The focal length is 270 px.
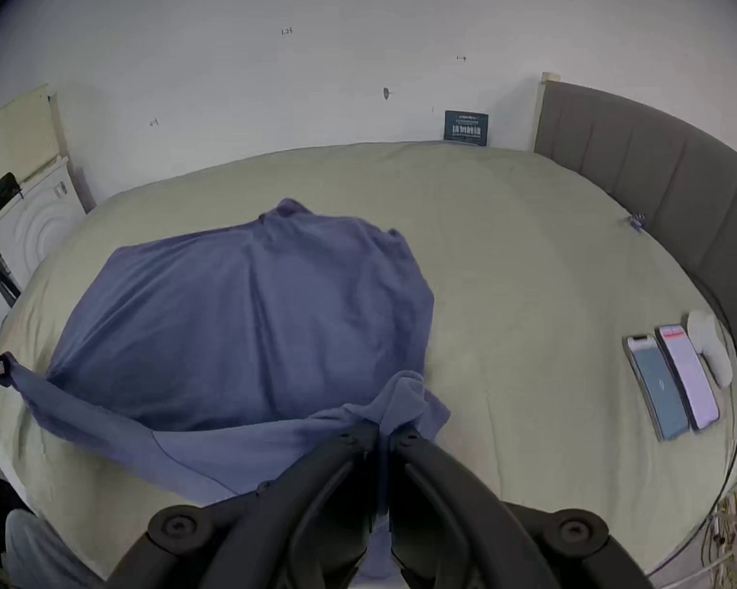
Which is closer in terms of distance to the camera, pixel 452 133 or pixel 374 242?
pixel 374 242

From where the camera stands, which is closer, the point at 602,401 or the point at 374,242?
the point at 602,401

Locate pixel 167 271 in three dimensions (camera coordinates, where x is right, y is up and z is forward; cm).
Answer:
(-29.4, 3.6, 32.8)

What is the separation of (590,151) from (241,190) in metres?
0.944

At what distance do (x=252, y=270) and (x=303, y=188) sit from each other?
31.9 cm

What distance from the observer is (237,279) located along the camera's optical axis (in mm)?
307

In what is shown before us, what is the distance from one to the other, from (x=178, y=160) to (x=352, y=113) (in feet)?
2.519

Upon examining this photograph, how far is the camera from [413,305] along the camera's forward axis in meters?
0.264

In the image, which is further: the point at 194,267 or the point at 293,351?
the point at 194,267

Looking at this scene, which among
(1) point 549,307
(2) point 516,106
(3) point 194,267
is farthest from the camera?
(2) point 516,106

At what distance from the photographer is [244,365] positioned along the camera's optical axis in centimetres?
23.4

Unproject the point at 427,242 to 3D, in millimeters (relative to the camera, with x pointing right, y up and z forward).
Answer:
(84, 75, 380)

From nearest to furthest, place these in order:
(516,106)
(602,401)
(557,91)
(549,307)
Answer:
(602,401)
(549,307)
(557,91)
(516,106)

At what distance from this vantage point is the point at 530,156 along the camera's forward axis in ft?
2.348

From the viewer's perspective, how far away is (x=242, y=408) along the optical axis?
207 mm

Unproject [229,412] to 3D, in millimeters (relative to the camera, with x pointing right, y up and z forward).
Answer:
(-123, -102, 204)

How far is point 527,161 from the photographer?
676 mm

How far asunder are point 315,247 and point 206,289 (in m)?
0.147

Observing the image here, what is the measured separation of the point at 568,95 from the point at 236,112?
116.5cm

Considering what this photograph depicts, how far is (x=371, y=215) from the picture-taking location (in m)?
0.443

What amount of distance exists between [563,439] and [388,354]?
0.183 meters

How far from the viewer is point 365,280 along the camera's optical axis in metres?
0.287

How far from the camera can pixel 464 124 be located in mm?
867
